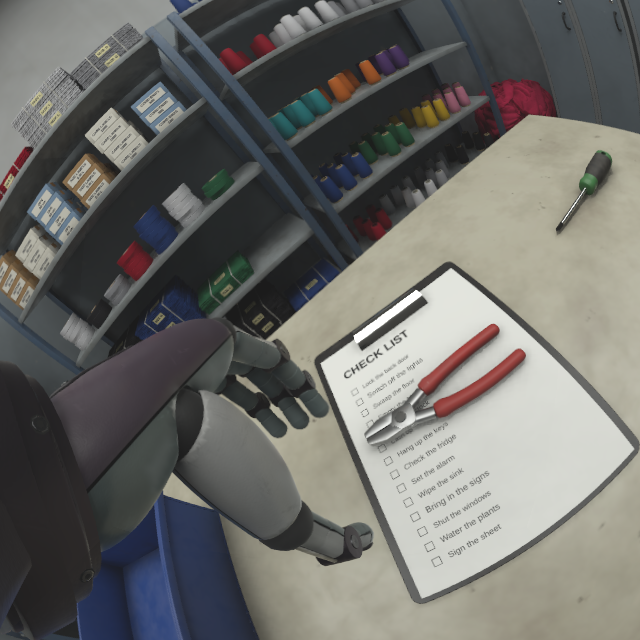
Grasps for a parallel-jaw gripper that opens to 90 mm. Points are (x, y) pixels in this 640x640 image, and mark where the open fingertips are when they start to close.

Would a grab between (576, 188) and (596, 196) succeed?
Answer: Yes

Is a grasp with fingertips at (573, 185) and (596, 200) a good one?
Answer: Yes

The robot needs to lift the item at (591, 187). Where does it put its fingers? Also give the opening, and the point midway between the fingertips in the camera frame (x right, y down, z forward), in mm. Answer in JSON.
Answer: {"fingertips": [[578, 178], [607, 189]], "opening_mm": 53, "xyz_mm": [393, -197, 284]}

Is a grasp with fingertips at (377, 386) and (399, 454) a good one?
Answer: No

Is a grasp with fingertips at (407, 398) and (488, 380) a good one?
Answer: No

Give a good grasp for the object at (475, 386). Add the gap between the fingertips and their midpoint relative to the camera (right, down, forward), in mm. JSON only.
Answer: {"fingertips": [[426, 369], [462, 421]], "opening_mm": 70, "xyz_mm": [119, 71, 272]}

